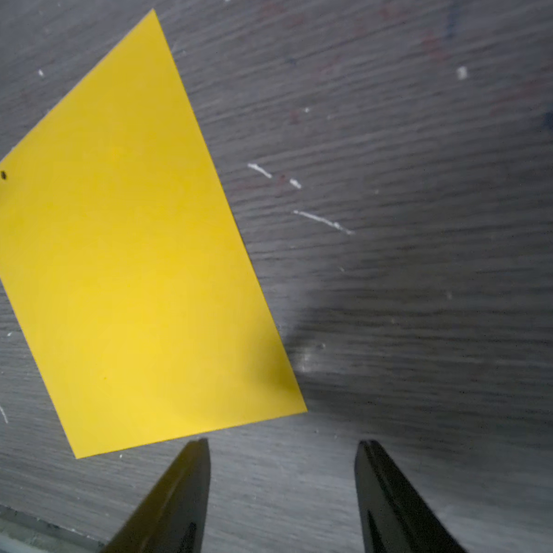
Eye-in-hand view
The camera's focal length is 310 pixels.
Measure the gap from the fingertips to the yellow paper near <105, 219>. Measure in centimetres. approx. 11.6 cm
